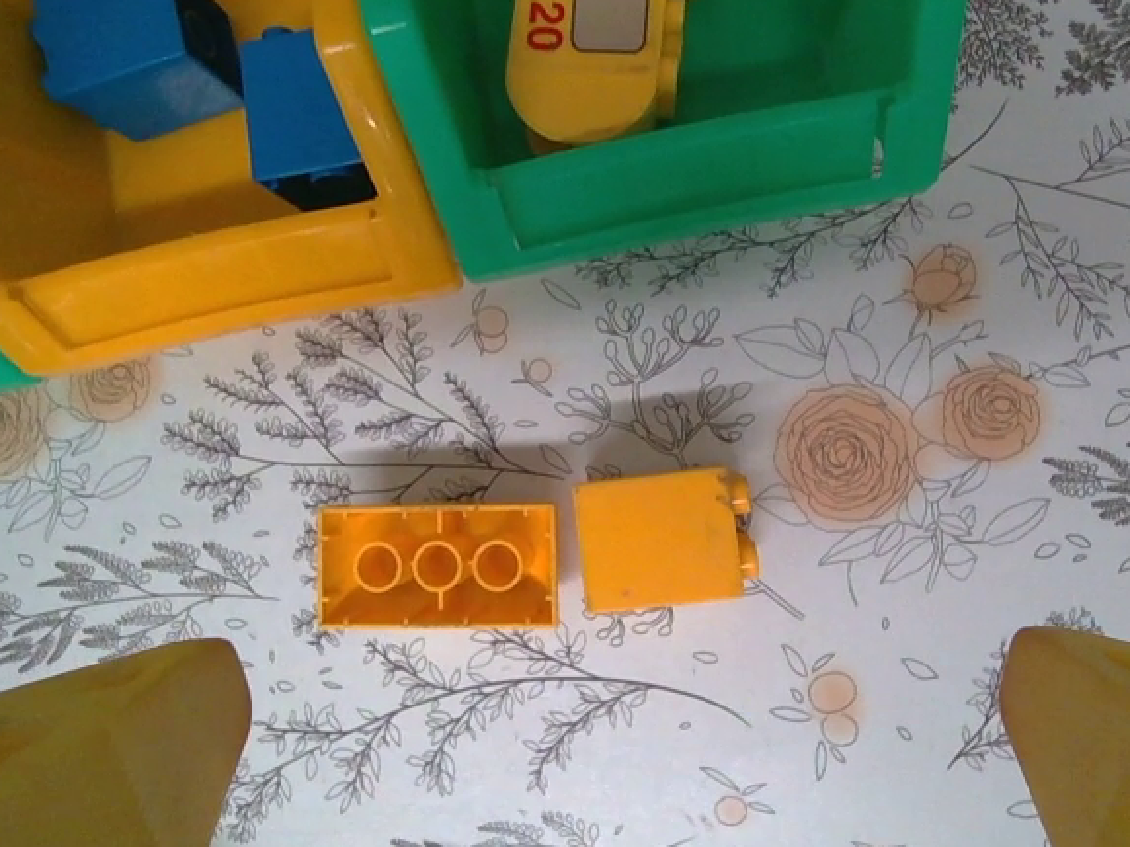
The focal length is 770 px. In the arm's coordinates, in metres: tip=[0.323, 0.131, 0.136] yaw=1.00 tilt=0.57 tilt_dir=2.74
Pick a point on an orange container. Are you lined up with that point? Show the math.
Orange container: at (182, 297)
Going straight down, the gripper lands at: (663, 577)
Error right in the image ≈ -0.119 m
Error up in the image ≈ 0.071 m
Image right, in the arm's axes = (cos(yaw), sin(yaw)) = (cos(1.00), sin(1.00)) = (0.540, 0.841)
Image up, in the arm's axes = (-sin(yaw), cos(yaw)) = (-0.841, 0.540)
Move = error right · image right + error up · image up = -0.119 · (0.540, 0.841) + 0.071 · (-0.841, 0.540) = (-0.124, -0.062) m
New position = tip + move = (0.323, 0.131) + (-0.124, -0.062) = (0.199, 0.069) m
Distance to move = √((-0.124)² + (-0.062)²) = 0.139 m
Lined up (within 0.02 m)? 0.139 ≥ 0.02, so no
